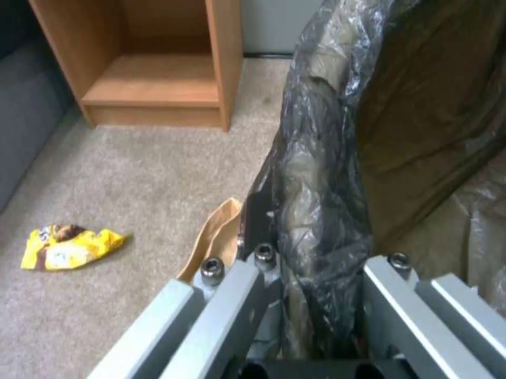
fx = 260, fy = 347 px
how big is the yellow snack wrapper lengthwise
Tell me briefly.
It's 16.4 cm long.
